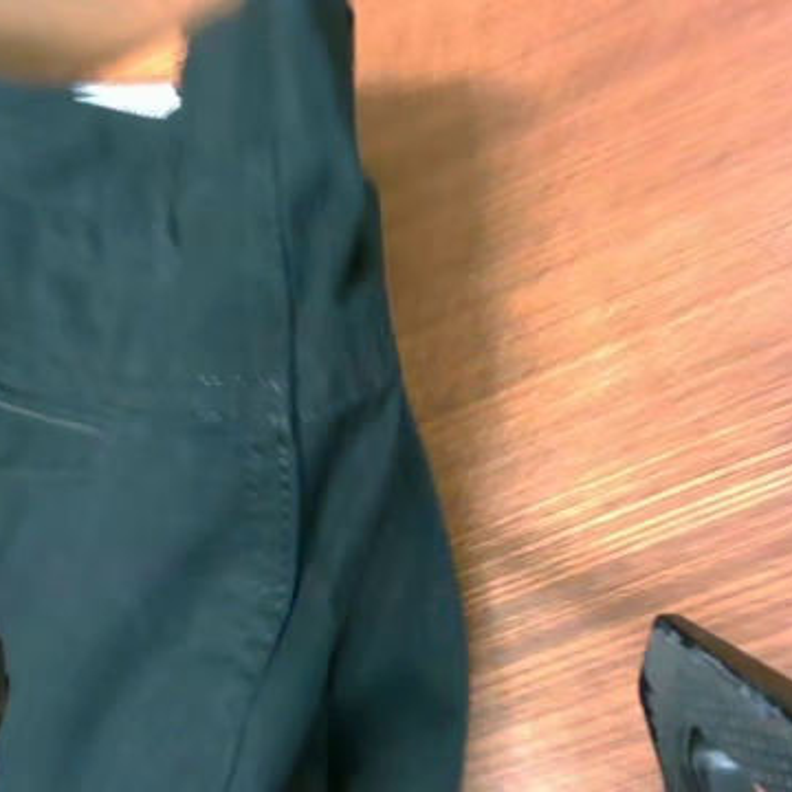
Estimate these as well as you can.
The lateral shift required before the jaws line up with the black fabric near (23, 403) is 10.8 cm to the left.
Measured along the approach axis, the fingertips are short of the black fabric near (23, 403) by 15.4 cm.
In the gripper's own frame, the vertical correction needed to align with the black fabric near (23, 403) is 4.0 cm down.
